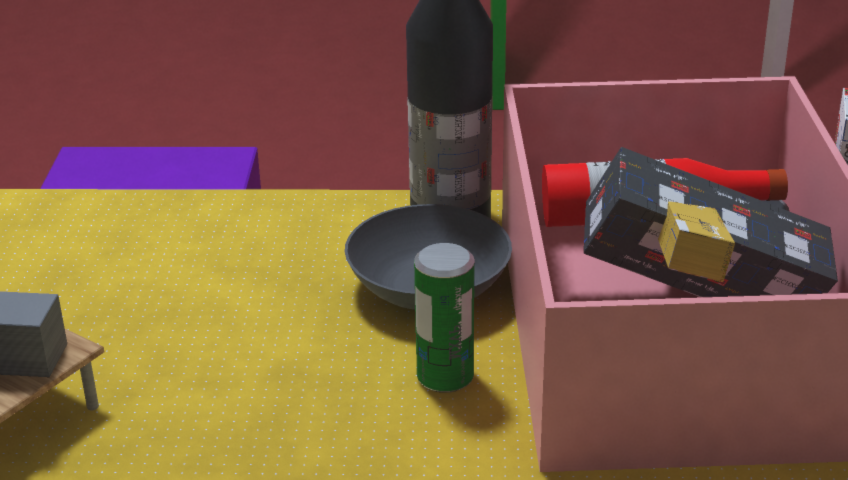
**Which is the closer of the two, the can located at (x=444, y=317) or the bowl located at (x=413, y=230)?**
The can is in front.

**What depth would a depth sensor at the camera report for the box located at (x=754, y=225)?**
1.24 m or so.

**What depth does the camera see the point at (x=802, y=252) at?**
Roughly 1.23 m from the viewpoint.

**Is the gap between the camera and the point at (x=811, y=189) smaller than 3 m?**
yes

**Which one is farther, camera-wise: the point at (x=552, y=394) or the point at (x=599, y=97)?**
The point at (x=599, y=97), by depth.

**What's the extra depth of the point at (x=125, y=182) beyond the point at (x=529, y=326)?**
Around 1.57 m deeper.

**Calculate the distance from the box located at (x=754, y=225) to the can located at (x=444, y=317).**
Looks like 0.29 m.

